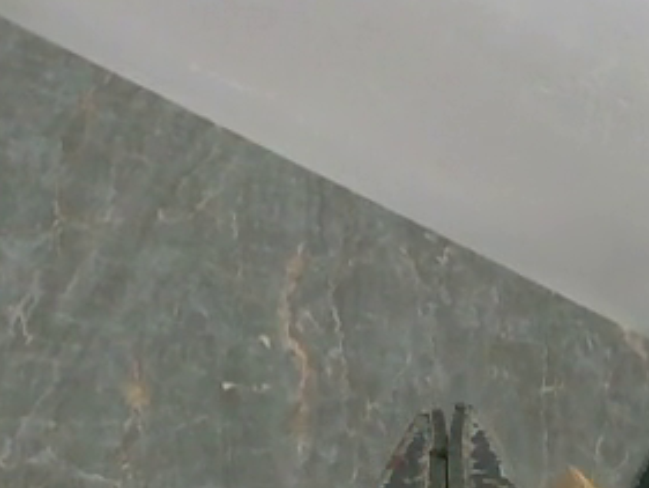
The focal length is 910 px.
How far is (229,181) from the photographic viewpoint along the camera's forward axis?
723mm

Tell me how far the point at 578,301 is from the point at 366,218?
0.21 m

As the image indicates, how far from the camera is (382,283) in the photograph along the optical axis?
69.0 centimetres

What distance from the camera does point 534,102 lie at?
0.70 m

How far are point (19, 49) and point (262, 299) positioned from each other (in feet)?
0.97

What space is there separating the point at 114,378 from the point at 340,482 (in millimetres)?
152

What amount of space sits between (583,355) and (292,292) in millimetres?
235

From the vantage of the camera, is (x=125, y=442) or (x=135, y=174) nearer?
(x=125, y=442)

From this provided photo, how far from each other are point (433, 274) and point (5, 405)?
1.063 ft

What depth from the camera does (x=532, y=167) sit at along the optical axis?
2.414 ft

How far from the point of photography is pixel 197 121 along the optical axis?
0.77 m

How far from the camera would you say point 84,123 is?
72.6cm

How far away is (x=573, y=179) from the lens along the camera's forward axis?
0.73 metres

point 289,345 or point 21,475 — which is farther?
point 289,345

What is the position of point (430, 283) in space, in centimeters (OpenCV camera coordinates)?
(8.4, 3.1, 70.4)

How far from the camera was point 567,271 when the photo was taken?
0.78m

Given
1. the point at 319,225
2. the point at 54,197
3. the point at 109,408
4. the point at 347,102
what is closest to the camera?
the point at 109,408

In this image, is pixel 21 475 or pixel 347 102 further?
pixel 347 102

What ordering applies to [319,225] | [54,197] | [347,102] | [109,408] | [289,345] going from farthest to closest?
[347,102] > [319,225] > [54,197] > [289,345] > [109,408]

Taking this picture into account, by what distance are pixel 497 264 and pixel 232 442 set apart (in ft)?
0.95

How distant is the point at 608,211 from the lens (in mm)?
732

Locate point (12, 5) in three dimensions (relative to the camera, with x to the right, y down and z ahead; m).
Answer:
(-0.262, -0.201, 0.835)

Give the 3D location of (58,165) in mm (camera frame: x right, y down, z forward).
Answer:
(-187, -55, 688)
